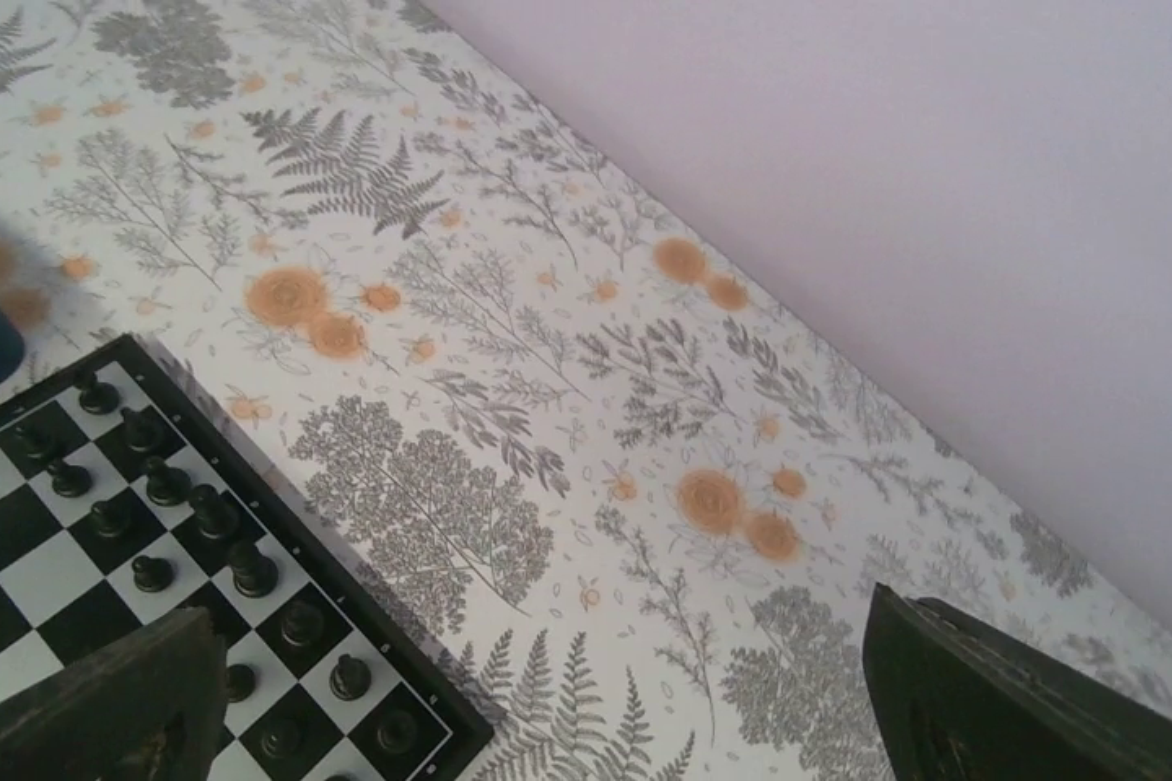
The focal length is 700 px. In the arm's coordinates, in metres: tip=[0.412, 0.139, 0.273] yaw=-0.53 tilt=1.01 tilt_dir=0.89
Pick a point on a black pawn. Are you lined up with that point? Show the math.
Black pawn: pixel (69, 475)
Spot straight below the gripper: (434, 769)
Error right in the picture ≈ -0.181 m
Error up in the picture ≈ 0.114 m
Picture right, in the arm's axes = (cos(yaw), sin(yaw)) = (cos(-0.53), sin(-0.53)) = (0.863, -0.506)
Picture up, in the arm's axes = (-sin(yaw), cos(yaw)) = (0.506, 0.863)
Move = error right × picture right + error up × picture up = -0.181 × (0.863, -0.506) + 0.114 × (0.506, 0.863) = (-0.099, 0.190) m
Goal = tip + move = (0.412, 0.139) + (-0.099, 0.190) = (0.313, 0.329) m
Length of the move = √((-0.099)² + 0.190²) = 0.214 m
Lined up (within 0.02 m)? 0.214 ≥ 0.02, so no
